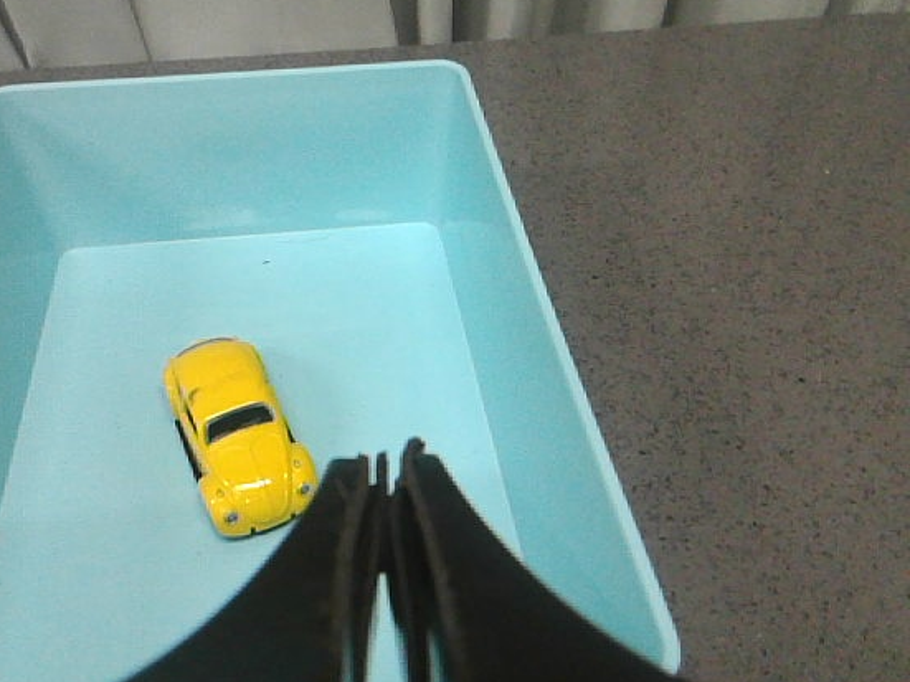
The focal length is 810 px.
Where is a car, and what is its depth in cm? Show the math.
Pixel: (255, 473)
Edge pixels: (205, 340), (275, 526)
Apparent size = sqrt((275 - 205)^2 + (526 - 340)^2) = 199 px
True size ≈ 8.9 cm
Depth = focal length * true size / apparent size = 810 * 8.9 / 199 = 36.2 cm
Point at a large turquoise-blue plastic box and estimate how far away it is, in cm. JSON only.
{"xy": [321, 217], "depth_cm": 47.1}
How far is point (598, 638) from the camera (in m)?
0.072
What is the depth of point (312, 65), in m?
0.610
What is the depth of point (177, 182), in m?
0.441
